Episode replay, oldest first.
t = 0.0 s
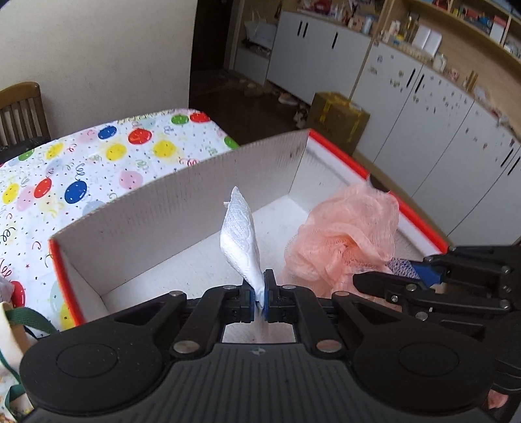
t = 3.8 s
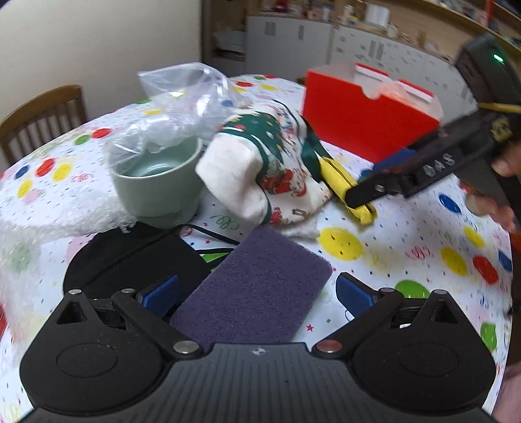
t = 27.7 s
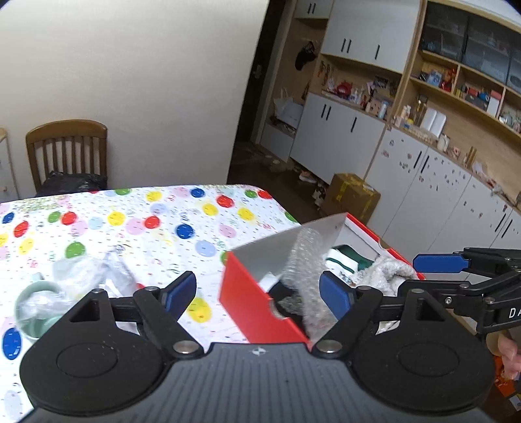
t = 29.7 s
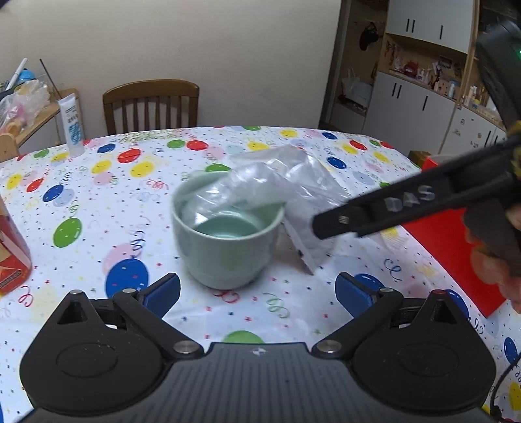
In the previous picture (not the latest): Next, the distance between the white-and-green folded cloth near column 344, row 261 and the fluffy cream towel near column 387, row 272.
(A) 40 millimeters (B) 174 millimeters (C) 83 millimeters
(C) 83 millimeters
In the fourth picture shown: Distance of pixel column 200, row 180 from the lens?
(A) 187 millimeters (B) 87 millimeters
(A) 187 millimeters
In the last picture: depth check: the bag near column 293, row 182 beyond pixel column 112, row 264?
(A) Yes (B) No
(B) No
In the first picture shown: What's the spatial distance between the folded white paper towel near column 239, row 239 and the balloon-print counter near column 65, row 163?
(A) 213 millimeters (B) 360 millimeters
(B) 360 millimeters
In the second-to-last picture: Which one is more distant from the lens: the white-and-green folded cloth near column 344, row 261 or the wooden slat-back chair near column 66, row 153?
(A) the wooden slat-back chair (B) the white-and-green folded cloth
(A) the wooden slat-back chair
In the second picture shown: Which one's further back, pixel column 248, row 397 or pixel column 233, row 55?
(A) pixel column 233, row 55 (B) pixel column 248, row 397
(A) pixel column 233, row 55
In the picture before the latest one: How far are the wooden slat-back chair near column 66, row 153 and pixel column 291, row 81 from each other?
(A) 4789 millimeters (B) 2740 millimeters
(B) 2740 millimeters
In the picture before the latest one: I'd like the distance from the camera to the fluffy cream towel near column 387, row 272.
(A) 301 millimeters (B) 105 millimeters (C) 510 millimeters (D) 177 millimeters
(A) 301 millimeters
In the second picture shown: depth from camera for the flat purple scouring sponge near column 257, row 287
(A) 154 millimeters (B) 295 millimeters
(A) 154 millimeters
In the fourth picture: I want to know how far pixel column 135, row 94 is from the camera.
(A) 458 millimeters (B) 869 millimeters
(B) 869 millimeters
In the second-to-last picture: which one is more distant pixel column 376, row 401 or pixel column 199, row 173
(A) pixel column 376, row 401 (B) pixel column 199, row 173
(B) pixel column 199, row 173
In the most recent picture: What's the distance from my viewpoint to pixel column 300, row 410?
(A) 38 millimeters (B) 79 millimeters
(A) 38 millimeters
